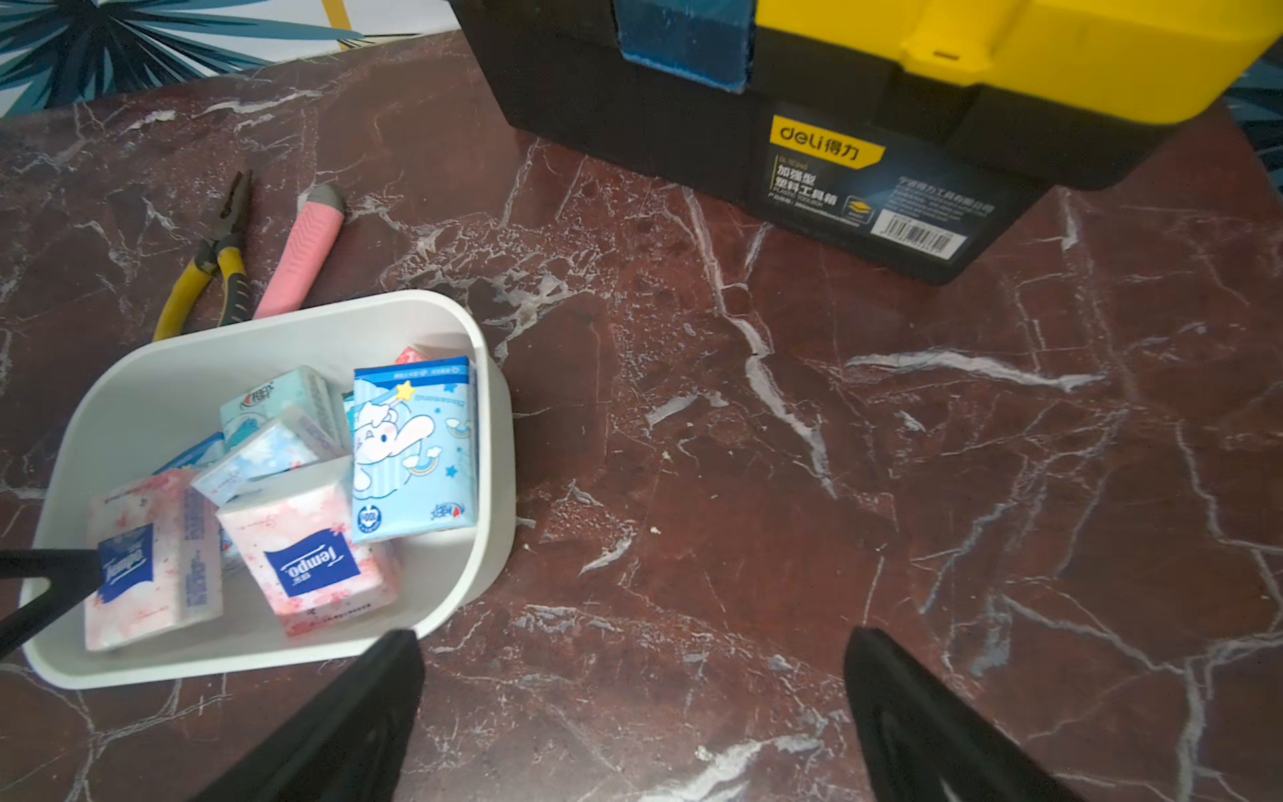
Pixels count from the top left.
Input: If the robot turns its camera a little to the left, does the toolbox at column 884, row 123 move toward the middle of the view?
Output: no
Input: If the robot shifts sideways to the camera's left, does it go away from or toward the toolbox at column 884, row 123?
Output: away from
